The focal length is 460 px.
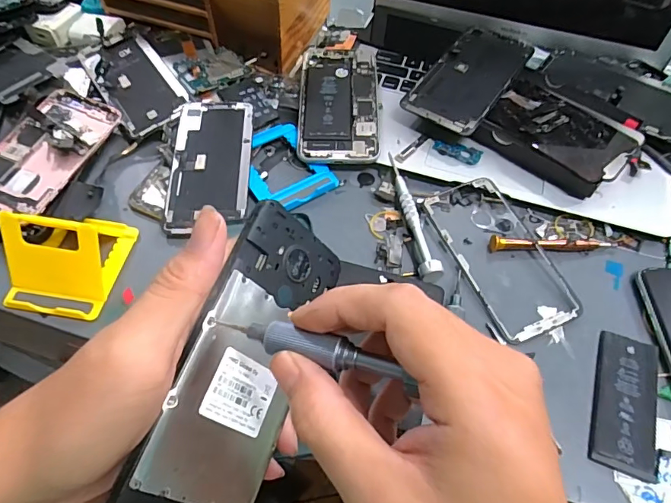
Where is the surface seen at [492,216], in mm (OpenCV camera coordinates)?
(136, -31, 400)

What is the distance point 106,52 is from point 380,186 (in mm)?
308

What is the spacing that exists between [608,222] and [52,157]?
1.556 ft

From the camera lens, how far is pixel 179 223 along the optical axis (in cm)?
37.3

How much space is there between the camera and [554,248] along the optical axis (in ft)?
1.229

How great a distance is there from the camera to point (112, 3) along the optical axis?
0.491 m

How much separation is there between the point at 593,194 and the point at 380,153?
0.188 meters

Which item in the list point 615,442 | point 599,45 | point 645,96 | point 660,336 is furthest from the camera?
point 599,45

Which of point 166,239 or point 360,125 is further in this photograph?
point 360,125

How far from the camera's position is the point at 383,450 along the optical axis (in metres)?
0.164

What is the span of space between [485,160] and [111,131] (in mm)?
337

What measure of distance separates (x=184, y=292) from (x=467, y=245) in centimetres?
25.6

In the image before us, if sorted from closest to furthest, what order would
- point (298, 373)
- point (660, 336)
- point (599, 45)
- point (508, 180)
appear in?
point (298, 373)
point (660, 336)
point (508, 180)
point (599, 45)

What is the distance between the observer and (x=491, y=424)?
147mm

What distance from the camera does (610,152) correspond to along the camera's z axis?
0.399 metres

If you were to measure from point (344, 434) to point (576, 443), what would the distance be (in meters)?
0.208

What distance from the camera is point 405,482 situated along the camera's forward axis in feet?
0.513

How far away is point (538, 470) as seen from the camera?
148mm

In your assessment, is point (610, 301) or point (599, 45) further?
point (599, 45)

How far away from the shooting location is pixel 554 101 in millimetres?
435

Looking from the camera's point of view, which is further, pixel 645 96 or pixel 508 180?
pixel 645 96

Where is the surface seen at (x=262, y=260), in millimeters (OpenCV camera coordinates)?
(-40, 5, 254)

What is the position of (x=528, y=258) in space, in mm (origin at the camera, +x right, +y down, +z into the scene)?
(156, 6, 373)
